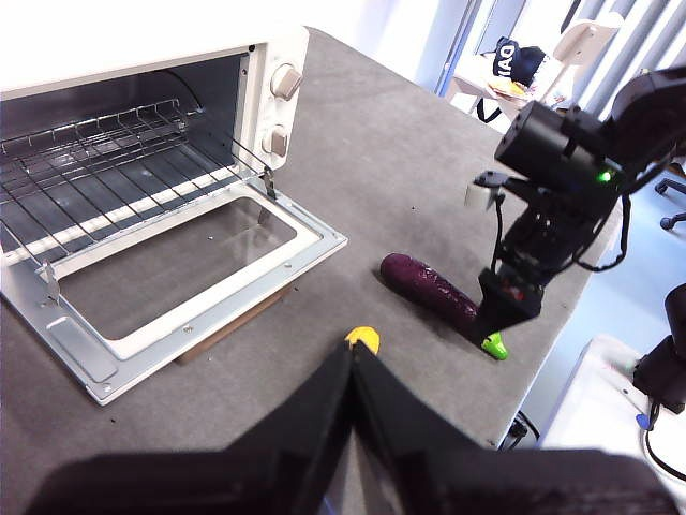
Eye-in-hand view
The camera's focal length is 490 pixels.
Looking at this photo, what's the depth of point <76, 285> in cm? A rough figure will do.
47

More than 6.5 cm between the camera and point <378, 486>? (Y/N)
Y.

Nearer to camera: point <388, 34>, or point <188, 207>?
point <188, 207>

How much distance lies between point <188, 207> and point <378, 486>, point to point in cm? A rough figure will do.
50

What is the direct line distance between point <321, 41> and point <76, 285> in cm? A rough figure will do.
80

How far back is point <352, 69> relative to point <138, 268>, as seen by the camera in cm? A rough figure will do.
50

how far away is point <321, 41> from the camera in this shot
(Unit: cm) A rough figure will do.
106

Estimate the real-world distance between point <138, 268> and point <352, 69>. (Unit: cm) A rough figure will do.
67

